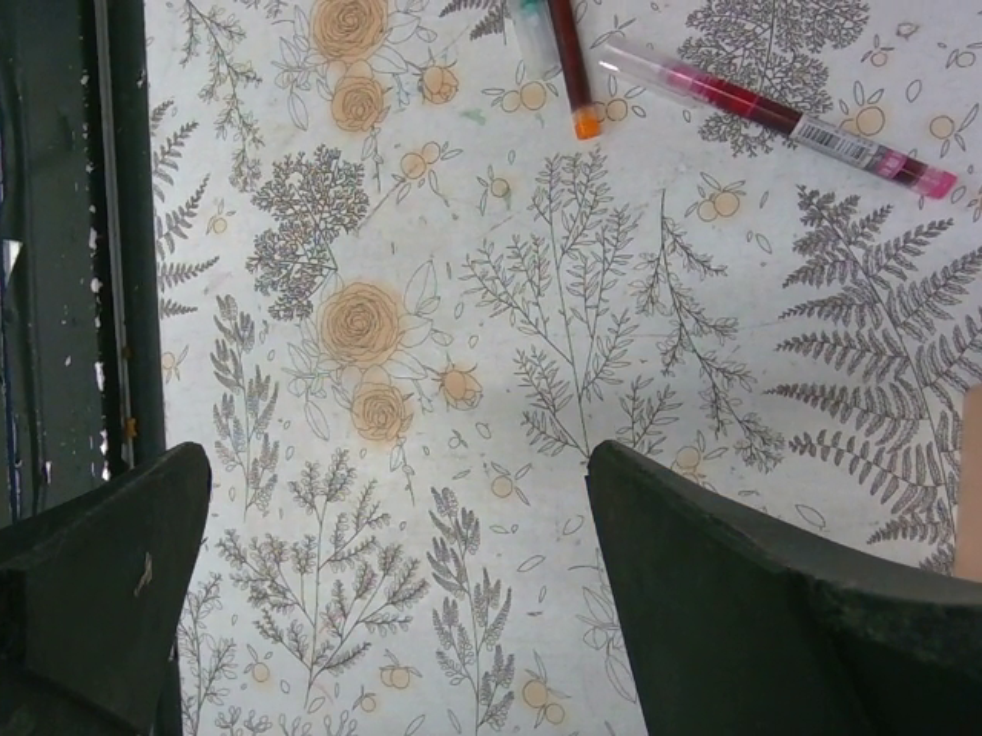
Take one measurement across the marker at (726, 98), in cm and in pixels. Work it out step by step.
Physical size ≈ 14.3 cm
Edges: (602, 49), (952, 187)
Size in pixels = √((952 - 602)² + (187 - 49)²) = 376 px
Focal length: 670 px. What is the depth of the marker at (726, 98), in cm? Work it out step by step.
Depth = focal length · physical size / size in pixels = 670 · 14.3 / 376 = 25.5 cm
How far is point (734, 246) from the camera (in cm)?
26.9
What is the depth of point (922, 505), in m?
0.248
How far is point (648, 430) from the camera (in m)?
0.276
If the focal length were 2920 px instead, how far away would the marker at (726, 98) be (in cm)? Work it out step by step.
Depth = focal length · physical size / size in pixels = 2920 · 14.3 / 376 = 111.1 cm
